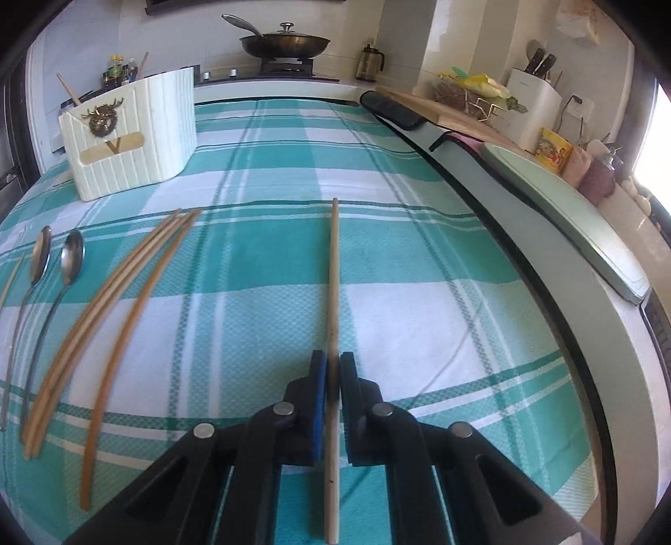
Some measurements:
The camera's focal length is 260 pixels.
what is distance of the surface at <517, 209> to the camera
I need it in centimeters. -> Close to 19.1 centimeters.
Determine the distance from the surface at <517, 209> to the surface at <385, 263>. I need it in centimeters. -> Best guess: 15.2 centimeters.
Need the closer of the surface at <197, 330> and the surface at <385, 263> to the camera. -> The surface at <197, 330>.
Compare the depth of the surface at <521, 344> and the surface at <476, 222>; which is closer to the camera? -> The closer one is the surface at <521, 344>.
